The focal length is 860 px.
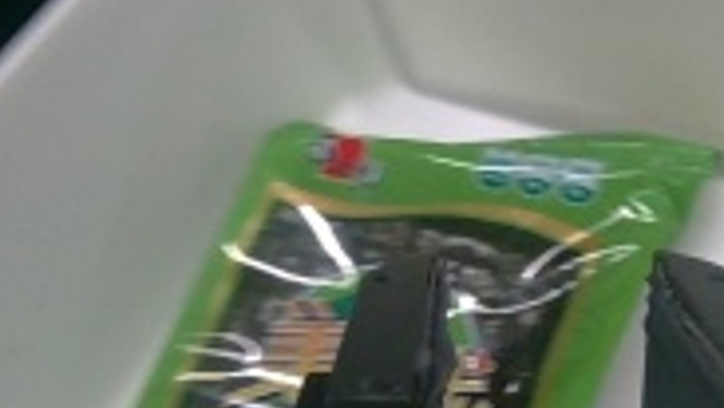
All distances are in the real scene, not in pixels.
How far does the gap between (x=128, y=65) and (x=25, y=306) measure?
2.37 inches

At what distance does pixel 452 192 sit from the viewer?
19.8 centimetres

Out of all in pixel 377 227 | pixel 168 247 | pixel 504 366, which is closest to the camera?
pixel 504 366

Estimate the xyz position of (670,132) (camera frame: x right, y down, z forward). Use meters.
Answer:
(0.073, -0.017, 0.198)

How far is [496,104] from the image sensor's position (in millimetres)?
234

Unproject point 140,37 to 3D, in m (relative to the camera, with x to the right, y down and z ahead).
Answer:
(-0.050, -0.038, 0.212)

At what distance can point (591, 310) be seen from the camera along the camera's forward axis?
0.169 meters

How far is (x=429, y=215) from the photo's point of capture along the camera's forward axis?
19.8 cm

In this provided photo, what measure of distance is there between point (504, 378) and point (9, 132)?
11.8 cm

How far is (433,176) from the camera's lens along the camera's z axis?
0.667ft

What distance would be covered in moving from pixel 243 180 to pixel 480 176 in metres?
0.071

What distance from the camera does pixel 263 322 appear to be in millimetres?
202

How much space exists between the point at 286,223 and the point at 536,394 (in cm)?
8.0

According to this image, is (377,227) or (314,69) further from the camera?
(314,69)

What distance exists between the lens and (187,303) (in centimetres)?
21.5

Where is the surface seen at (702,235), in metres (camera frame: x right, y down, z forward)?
(0.077, 0.007, 0.187)

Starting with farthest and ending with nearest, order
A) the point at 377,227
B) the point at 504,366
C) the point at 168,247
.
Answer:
the point at 168,247
the point at 377,227
the point at 504,366

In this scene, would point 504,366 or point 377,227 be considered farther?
point 377,227

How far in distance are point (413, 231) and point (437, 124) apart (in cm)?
5.3

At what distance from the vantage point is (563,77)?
0.210m

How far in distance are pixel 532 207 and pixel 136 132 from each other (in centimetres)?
9.6

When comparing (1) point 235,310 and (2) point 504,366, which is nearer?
(2) point 504,366

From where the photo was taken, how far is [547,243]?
0.594 ft
